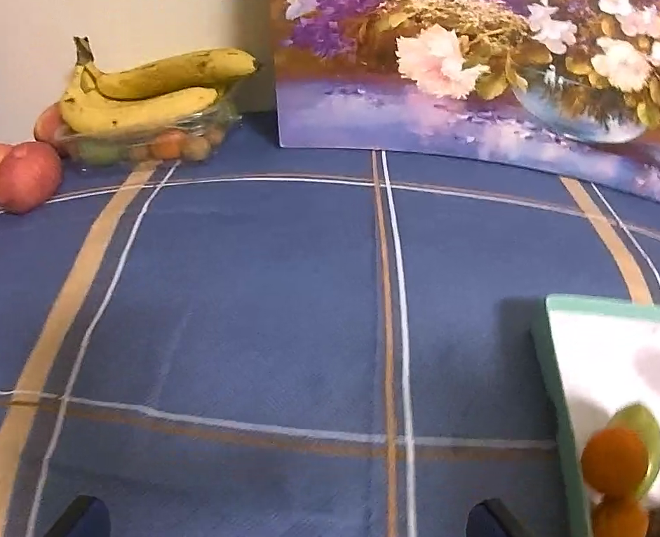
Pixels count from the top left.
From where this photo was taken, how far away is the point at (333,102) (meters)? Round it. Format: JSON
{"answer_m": 0.39}
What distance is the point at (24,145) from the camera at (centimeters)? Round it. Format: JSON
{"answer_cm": 35}
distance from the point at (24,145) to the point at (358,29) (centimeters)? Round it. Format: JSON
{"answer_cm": 34}
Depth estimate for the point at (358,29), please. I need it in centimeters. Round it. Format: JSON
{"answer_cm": 35}
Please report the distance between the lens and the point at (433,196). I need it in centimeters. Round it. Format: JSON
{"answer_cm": 35}
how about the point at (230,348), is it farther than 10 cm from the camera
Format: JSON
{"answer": true}
